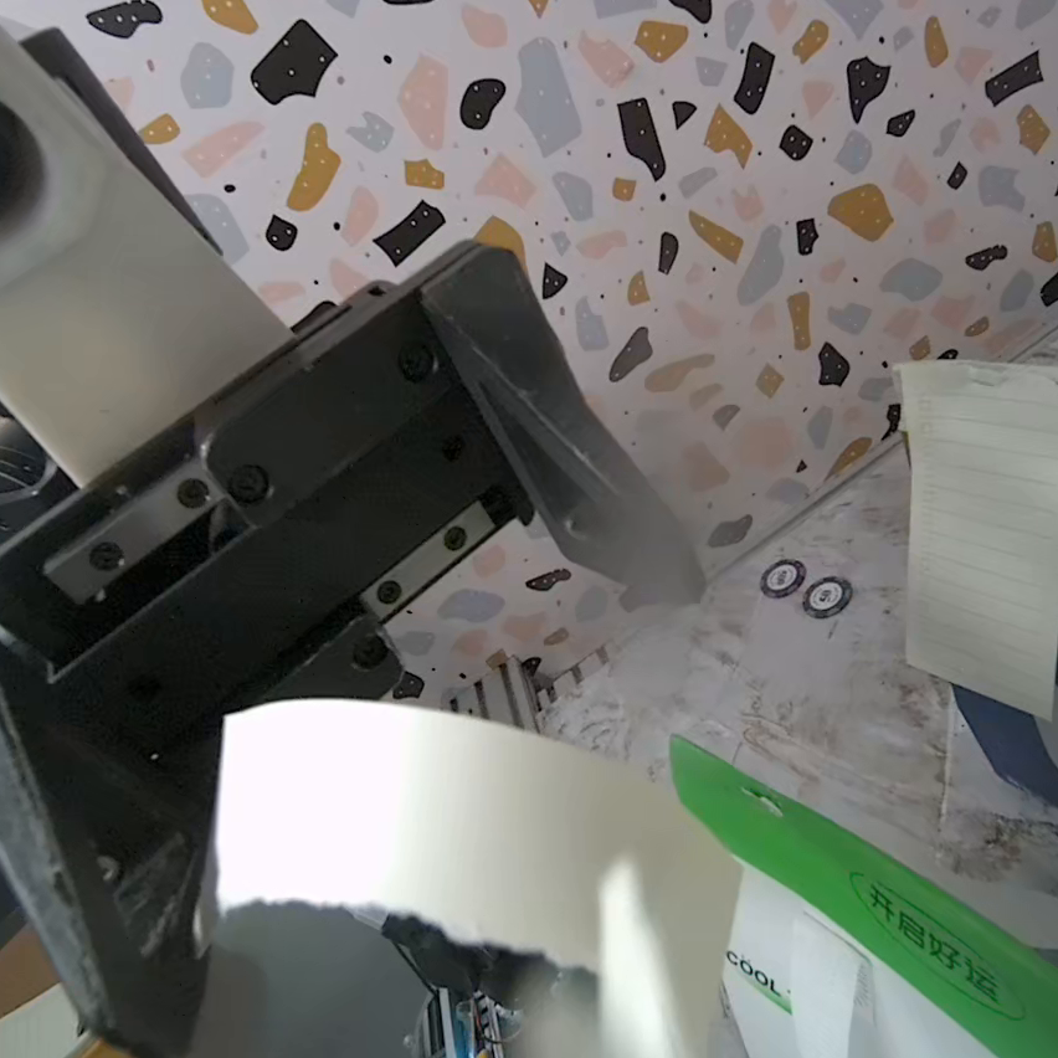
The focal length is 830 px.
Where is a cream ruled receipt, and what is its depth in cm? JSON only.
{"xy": [992, 421], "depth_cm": 32.9}
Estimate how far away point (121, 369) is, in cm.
14.9
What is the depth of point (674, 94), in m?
0.650
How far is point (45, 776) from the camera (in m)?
0.122
